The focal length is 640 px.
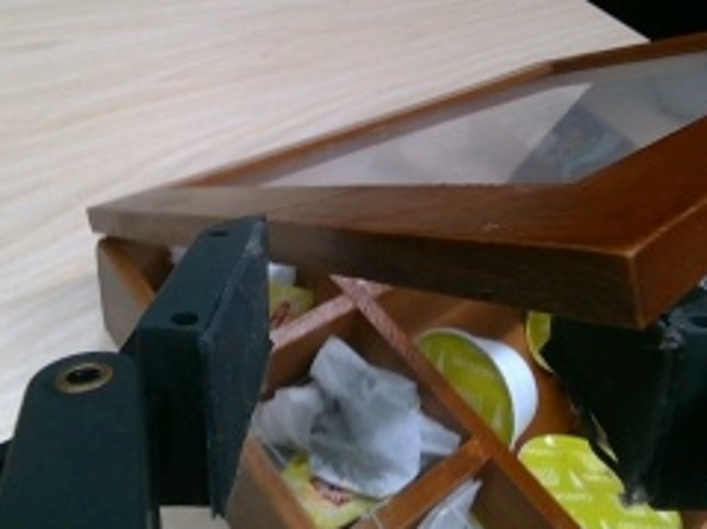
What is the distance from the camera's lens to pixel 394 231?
0.093m

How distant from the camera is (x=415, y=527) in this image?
18.2 cm

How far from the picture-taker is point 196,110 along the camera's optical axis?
1.170 ft

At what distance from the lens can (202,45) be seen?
0.401 metres

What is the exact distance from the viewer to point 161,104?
1.157 feet

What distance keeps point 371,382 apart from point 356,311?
0.025 m

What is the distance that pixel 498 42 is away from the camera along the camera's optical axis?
0.491 meters

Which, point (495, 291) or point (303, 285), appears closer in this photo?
point (495, 291)

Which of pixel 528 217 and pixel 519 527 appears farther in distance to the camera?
pixel 519 527

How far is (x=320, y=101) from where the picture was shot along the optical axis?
0.389 meters

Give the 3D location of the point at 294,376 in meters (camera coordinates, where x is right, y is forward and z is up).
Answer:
(-0.020, 0.218, -0.038)

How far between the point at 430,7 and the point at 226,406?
48.7 centimetres

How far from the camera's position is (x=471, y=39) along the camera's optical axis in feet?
1.588

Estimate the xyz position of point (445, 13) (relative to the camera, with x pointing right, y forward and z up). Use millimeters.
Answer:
(73, 505, 201)

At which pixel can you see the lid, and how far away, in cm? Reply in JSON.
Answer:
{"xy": [504, 237], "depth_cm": 7.7}

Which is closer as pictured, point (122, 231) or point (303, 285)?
point (122, 231)

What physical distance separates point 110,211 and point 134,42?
217 mm

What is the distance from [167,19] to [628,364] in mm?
407
